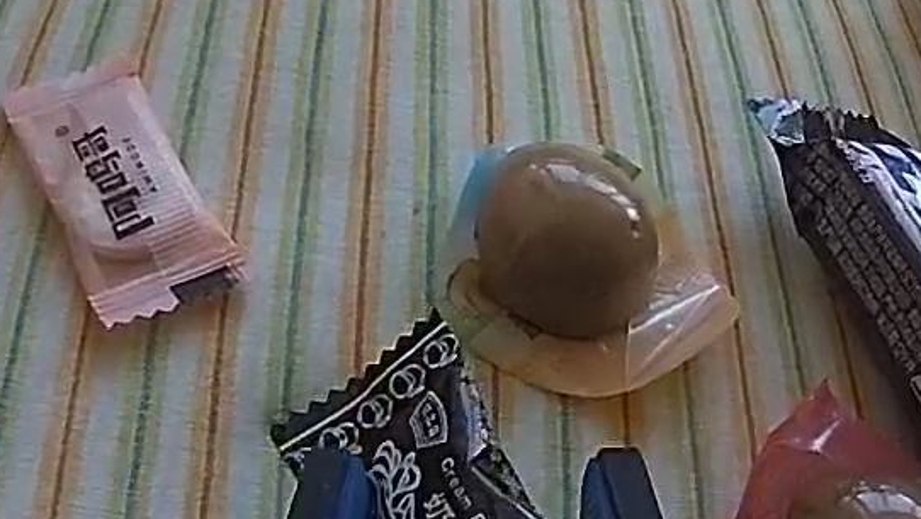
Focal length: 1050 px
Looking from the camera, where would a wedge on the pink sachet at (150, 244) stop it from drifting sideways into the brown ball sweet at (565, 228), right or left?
right
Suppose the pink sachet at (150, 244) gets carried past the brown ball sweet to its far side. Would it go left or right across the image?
right
